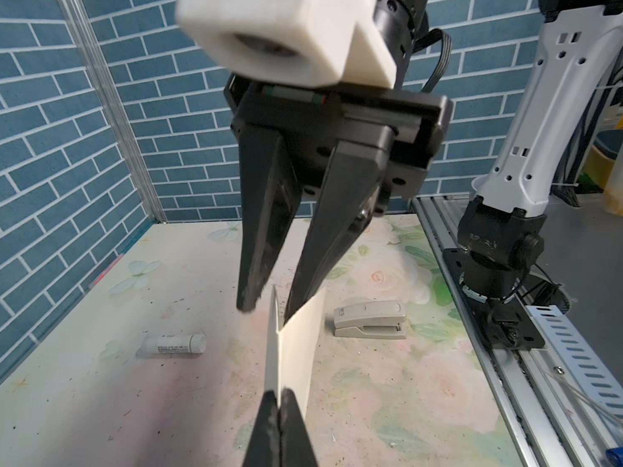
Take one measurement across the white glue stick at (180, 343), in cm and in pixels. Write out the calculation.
Actual size ≈ 10.7 cm
Edges: (142, 343), (205, 343)
Size in the image = 205 - 142 = 63 px
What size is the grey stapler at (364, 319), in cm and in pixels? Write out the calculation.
Actual size ≈ 10.4 cm
Edges: (331, 319), (405, 319)
Size in the image = 405 - 331 = 74 px
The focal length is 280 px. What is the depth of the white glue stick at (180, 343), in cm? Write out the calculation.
Depth = focal length × actual size / size in the image = 280 × 10.7 / 63 = 47.6 cm
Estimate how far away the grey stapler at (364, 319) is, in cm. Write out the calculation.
Depth = focal length × actual size / size in the image = 280 × 10.4 / 74 = 39.4 cm
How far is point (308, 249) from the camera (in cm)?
12.1
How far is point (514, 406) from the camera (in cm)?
33.2
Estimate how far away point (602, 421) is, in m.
0.30
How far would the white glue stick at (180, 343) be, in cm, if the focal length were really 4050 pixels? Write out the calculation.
Depth = focal length × actual size / size in the image = 4050 × 10.7 / 63 = 687.9 cm
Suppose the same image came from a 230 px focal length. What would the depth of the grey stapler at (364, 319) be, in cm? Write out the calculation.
Depth = focal length × actual size / size in the image = 230 × 10.4 / 74 = 32.3 cm
